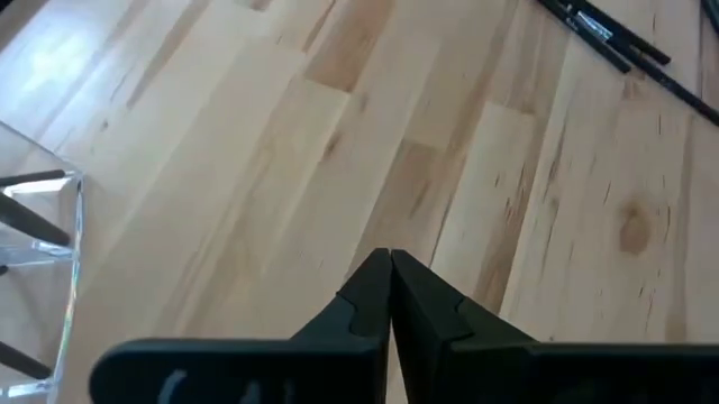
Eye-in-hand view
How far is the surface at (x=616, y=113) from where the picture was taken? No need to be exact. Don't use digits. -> twenty-five centimetres
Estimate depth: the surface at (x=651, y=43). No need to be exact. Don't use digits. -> twenty-seven centimetres
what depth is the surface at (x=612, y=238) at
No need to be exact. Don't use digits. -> twenty-two centimetres
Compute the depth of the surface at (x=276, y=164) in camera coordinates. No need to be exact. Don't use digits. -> twenty-three centimetres
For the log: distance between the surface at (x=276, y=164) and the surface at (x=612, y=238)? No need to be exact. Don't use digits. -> twenty-one centimetres
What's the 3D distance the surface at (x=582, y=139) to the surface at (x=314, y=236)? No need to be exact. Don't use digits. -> nineteen centimetres
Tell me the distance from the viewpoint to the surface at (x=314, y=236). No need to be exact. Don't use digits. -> twenty-two centimetres
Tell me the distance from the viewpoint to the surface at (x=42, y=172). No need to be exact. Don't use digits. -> twenty-one centimetres
